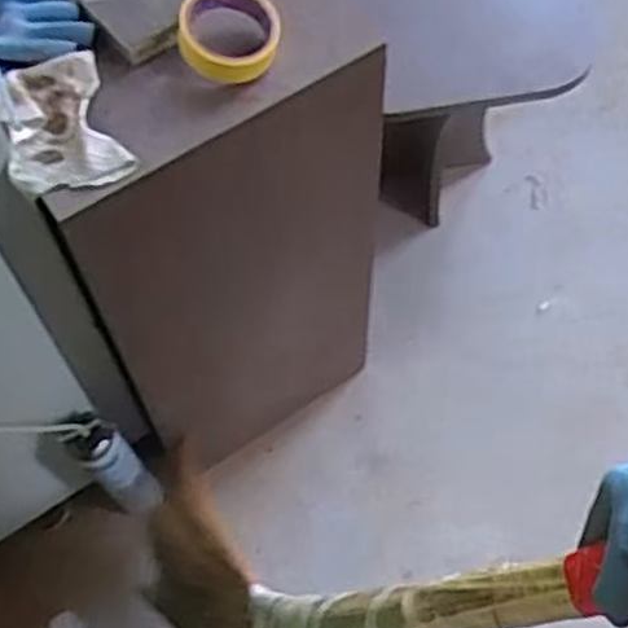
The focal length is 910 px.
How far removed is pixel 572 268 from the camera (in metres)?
1.639

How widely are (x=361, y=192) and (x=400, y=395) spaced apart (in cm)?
48.1

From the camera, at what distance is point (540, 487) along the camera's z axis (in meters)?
1.441

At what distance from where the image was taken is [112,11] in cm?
88.0

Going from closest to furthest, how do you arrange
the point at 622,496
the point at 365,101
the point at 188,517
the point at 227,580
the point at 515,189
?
the point at 622,496 → the point at 365,101 → the point at 227,580 → the point at 188,517 → the point at 515,189

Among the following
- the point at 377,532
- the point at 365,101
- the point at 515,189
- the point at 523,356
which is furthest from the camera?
the point at 515,189

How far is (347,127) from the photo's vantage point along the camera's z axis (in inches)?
38.66

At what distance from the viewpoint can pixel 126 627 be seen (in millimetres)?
1404

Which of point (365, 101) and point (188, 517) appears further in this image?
point (188, 517)

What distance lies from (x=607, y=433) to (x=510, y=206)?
0.459 m

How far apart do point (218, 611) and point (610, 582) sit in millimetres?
653

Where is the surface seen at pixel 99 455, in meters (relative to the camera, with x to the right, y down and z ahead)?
(-0.276, 0.181, 1.156)

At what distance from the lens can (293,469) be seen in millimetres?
1432

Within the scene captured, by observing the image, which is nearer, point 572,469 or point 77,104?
point 77,104

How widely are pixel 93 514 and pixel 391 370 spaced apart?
0.533 metres

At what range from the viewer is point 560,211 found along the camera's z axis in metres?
1.689

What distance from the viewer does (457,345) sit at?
5.068ft

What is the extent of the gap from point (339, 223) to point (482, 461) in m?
0.529

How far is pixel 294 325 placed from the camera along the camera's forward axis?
126.0 centimetres

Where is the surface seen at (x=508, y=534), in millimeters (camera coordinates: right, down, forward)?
(300, 340, 1404)

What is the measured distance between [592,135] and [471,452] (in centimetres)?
70.7

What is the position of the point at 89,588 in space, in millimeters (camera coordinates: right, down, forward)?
(-347, 425, 1395)

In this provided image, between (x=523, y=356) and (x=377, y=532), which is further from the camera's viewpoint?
(x=523, y=356)
